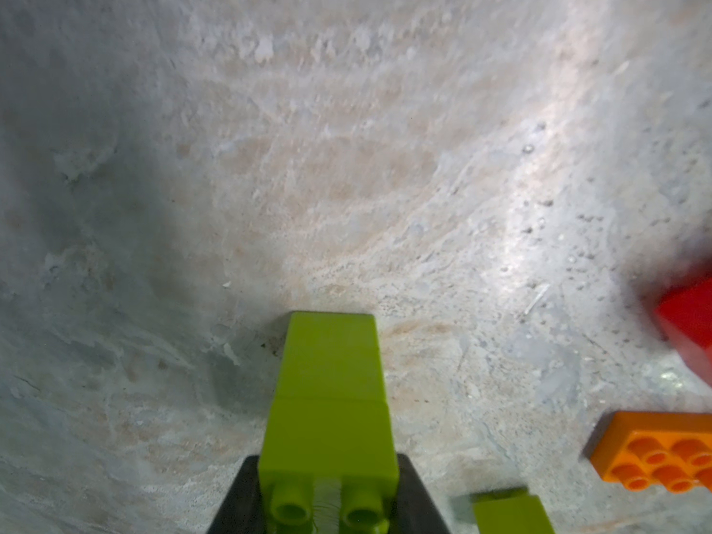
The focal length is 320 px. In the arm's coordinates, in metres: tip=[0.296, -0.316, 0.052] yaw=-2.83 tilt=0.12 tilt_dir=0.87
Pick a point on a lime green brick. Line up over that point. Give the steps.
Lime green brick: at (330, 436)
Going straight down, the gripper lands at: (323, 469)
Error right in the image ≈ 0.002 m
Error up in the image ≈ 0.023 m
Image right, in the arm's axes = (cos(yaw), sin(yaw)) = (cos(-2.83), sin(-2.83)) = (-0.952, -0.307)
Image up, in the arm's axes = (-sin(yaw), cos(yaw)) = (0.307, -0.952)
Move = error right * image right + error up * image up = 0.002 * (-0.952, -0.307) + 0.023 * (0.307, -0.952) = (0.005, -0.023) m
Goal = tip + move = (0.296, -0.316) + (0.005, -0.023) = (0.301, -0.339) m
Distance to move = sqrt(0.005^2 + (-0.023)^2) = 0.024 m
Already lined up (within 0.02 m)? 0.024 >= 0.02, so no
